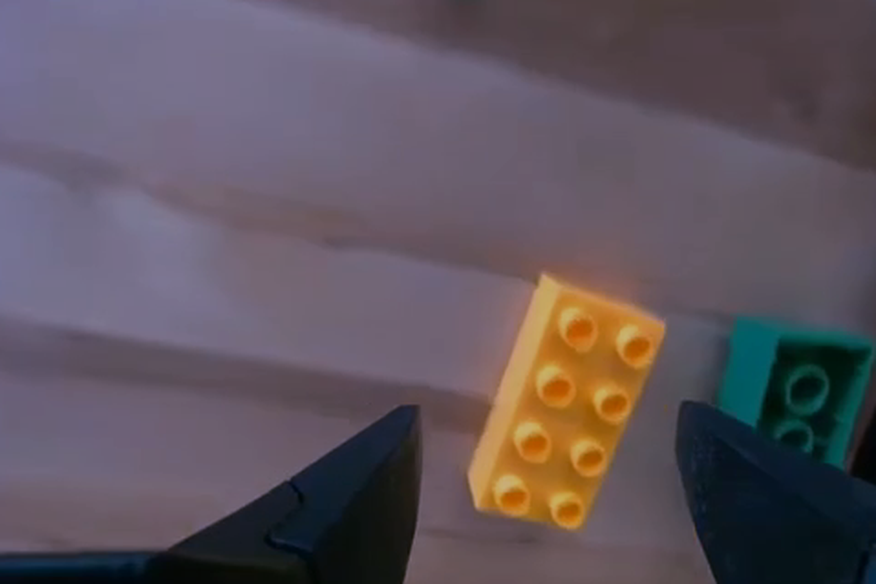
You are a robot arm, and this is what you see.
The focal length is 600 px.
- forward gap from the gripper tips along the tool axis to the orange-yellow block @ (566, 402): 1.5 in
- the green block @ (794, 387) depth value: 6.5 in
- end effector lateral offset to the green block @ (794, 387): 2.8 in right
